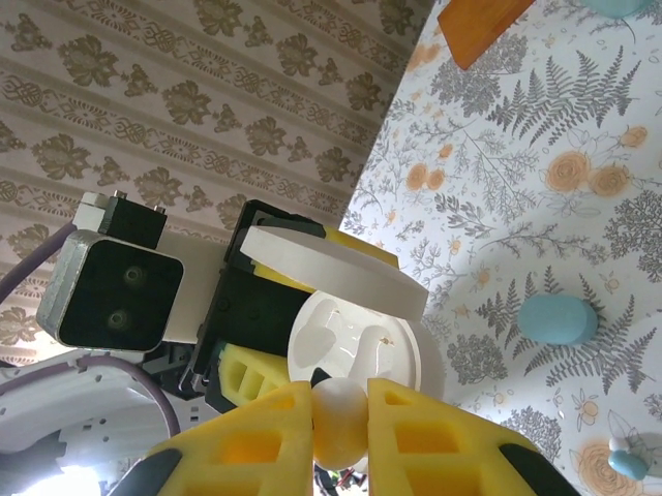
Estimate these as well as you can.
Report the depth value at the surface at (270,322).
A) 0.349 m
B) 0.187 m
B)

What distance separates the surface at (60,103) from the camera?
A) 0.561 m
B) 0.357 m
A)

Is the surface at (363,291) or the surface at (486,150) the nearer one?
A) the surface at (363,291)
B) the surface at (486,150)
A)

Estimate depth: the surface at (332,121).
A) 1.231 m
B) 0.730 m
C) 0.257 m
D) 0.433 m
B)

